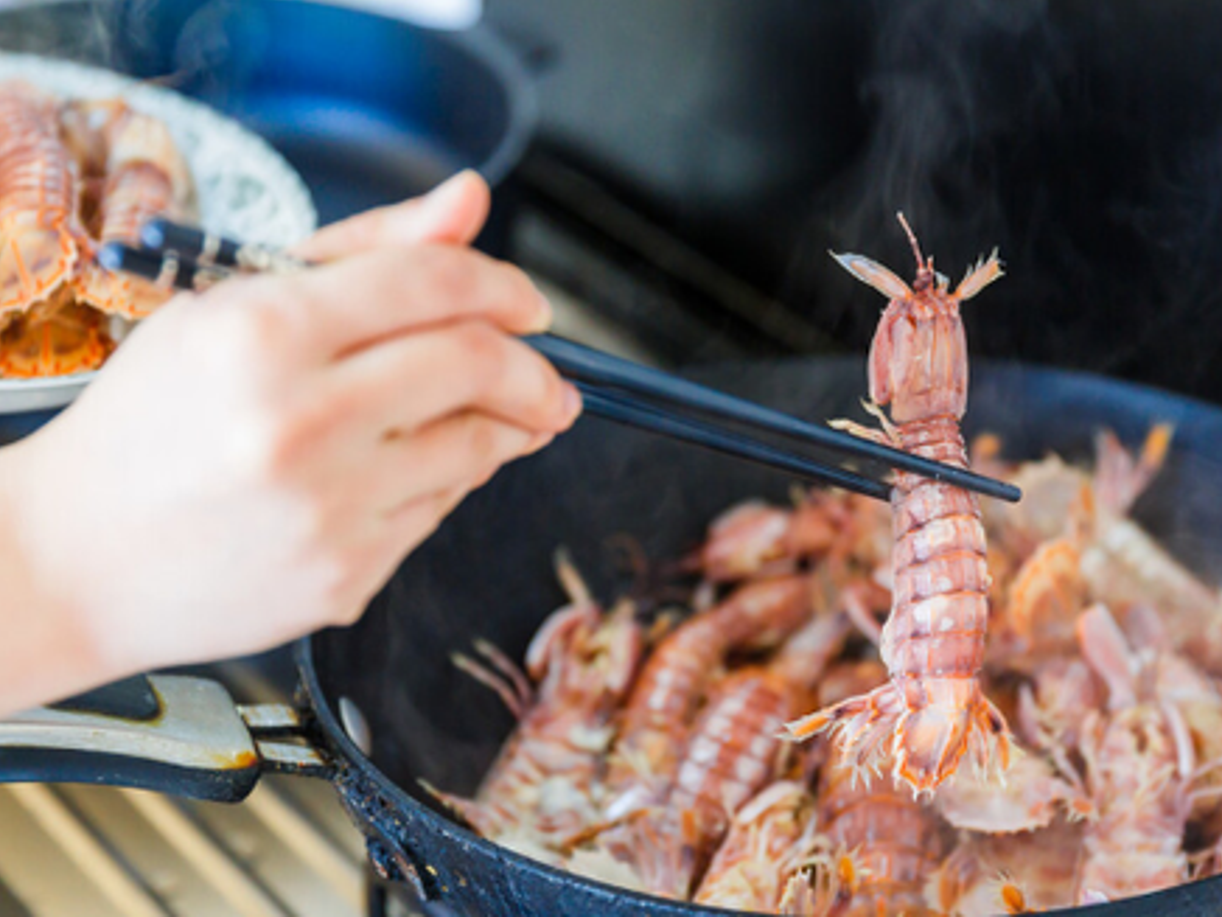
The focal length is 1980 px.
Can you estimate how wide the shrimp held by chopsticks at (926, 551) actually is?
a) 24 millimeters
b) 12 millimeters
a) 24 millimeters
So how long's the shrimp held by chopsticks at (926, 551)?
a) 148 millimeters
b) 971 millimeters
c) 277 millimeters
d) 519 millimeters
a) 148 millimeters
Report the longest visible dimension of the black chopsticks at (587, 371).
a) 285 millimeters
b) 198 millimeters
c) 412 millimeters
d) 137 millimeters
b) 198 millimeters
